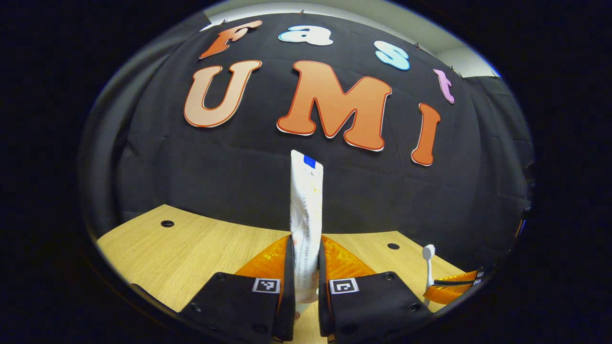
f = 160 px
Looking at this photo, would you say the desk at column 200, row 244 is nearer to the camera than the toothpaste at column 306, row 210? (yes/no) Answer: No
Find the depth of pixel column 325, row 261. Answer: Approx. 96 mm
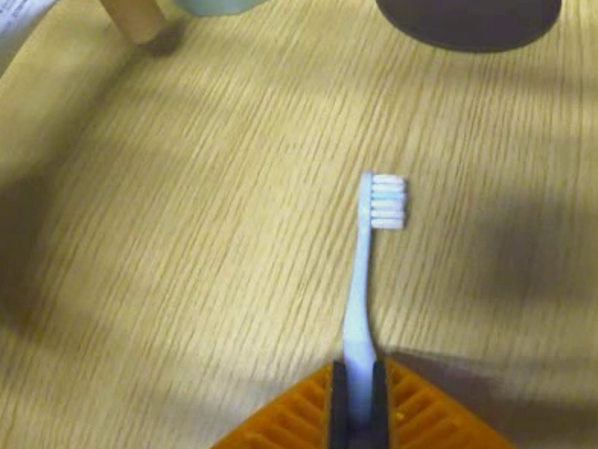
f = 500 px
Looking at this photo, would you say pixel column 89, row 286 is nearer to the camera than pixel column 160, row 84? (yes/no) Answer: Yes
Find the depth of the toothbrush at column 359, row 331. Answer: Approx. 147 mm
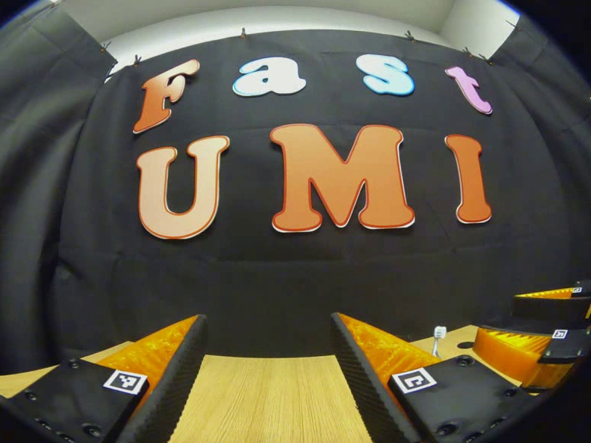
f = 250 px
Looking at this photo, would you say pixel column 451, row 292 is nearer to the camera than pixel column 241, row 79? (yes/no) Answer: Yes
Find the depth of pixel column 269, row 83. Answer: Approx. 553 mm
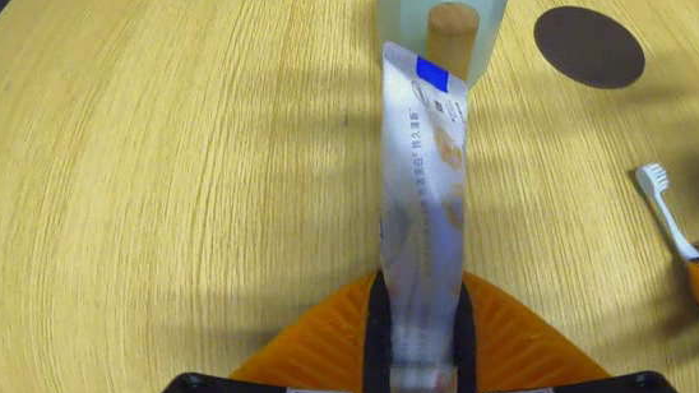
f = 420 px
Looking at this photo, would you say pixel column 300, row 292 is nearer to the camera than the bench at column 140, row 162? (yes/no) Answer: Yes
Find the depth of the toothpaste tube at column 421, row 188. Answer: Approx. 125 mm
